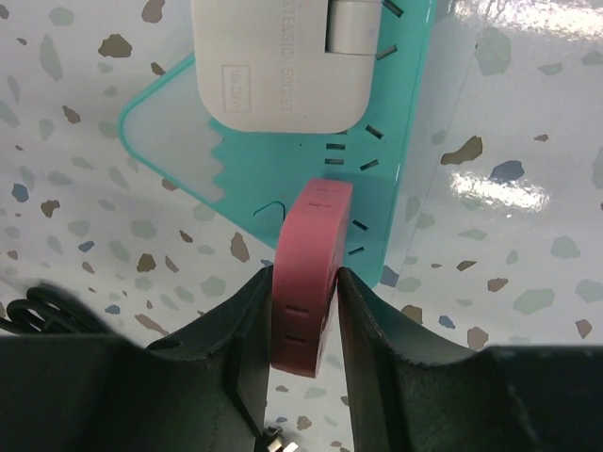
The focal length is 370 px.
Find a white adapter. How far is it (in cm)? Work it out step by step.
Position in the image: (285, 65)
Edge pixels: (196, 66), (372, 66)
Size in pixels = 372 - 196 = 176 px
Actual size: about 5.4 cm
Depth = focal length * actual size / size in pixels = 370 * 5.4 / 176 = 11.4 cm
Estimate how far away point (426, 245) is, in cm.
19.6
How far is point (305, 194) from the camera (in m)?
0.13
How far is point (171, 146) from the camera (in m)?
0.15
